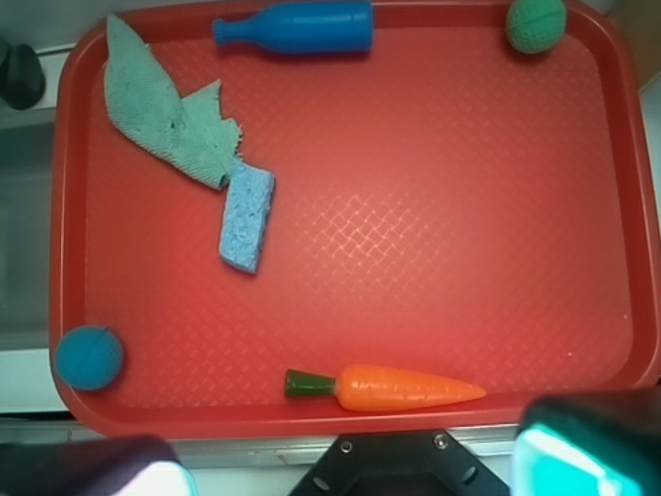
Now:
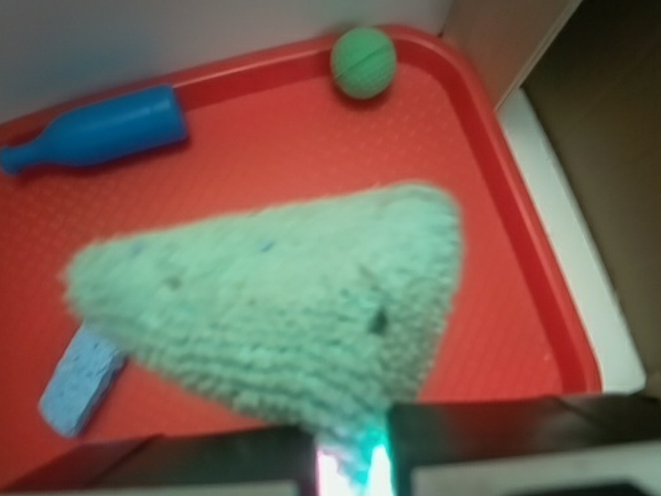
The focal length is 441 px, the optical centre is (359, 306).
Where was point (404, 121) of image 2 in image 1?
[555, 82]
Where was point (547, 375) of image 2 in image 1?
[622, 331]
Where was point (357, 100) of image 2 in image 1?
[519, 54]
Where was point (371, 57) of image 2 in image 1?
[546, 18]
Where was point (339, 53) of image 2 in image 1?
[518, 8]
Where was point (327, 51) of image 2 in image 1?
[506, 5]
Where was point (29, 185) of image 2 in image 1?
[229, 58]
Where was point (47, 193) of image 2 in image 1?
[242, 68]
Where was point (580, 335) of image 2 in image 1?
out of view
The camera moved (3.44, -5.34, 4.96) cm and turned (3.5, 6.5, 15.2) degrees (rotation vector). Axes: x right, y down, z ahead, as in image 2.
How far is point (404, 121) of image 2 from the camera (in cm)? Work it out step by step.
Match in image 1: (555, 82)
Lens distortion: too large to triangulate
Estimated depth ≈ 30.7 cm
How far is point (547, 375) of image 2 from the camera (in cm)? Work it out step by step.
Match in image 1: (622, 331)
Lens distortion: too large to triangulate
Estimated depth ≈ 29.1 cm
